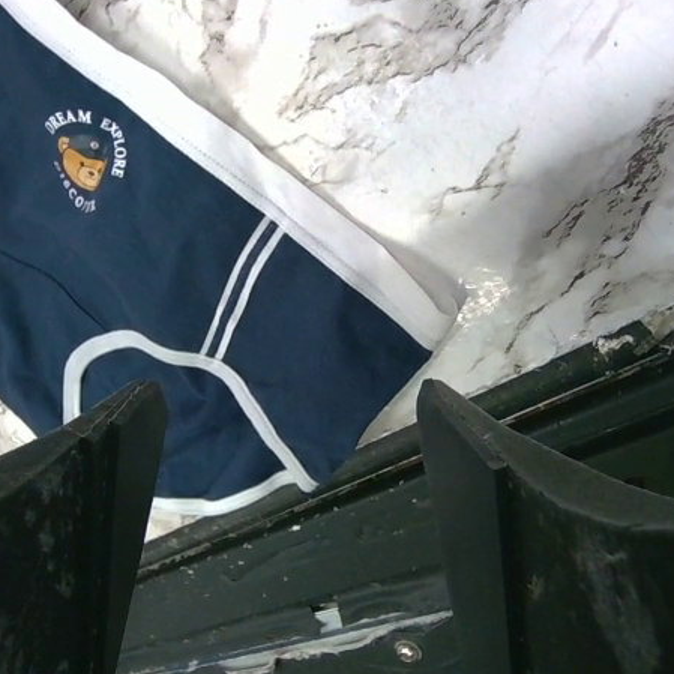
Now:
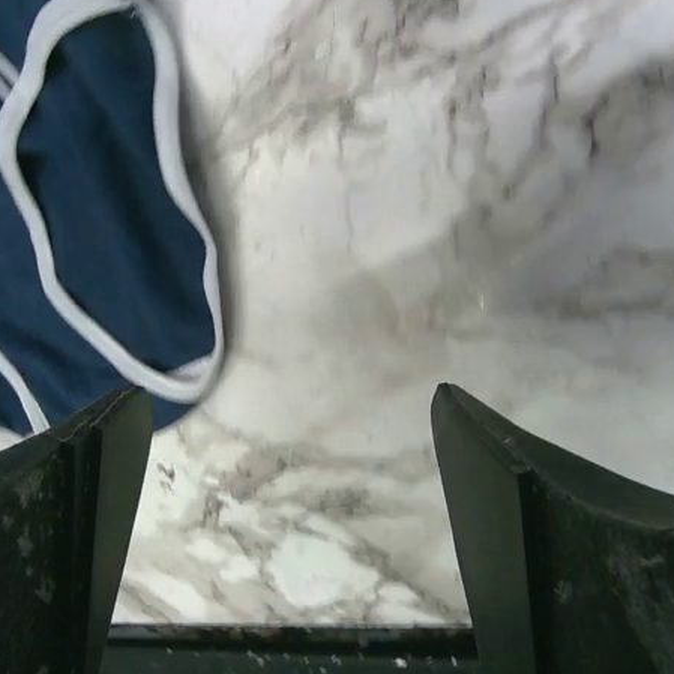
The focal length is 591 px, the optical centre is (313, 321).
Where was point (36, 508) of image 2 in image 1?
on the gripper
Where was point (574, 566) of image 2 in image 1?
on the gripper
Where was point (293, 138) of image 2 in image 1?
[77, 23]
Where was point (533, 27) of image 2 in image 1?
out of view
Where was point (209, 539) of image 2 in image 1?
hidden
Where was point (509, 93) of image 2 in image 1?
out of view
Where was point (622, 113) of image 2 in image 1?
out of view
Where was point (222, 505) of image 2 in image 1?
hidden
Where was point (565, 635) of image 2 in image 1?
on the gripper
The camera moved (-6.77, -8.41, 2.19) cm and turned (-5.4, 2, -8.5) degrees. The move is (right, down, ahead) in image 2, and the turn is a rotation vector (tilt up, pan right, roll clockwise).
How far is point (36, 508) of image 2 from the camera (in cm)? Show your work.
In image 1: it moves with the camera, so can't triangulate
Depth by eye ≈ 8.8 cm
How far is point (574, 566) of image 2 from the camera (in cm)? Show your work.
In image 1: it moves with the camera, so can't triangulate
Depth by eye ≈ 6.7 cm
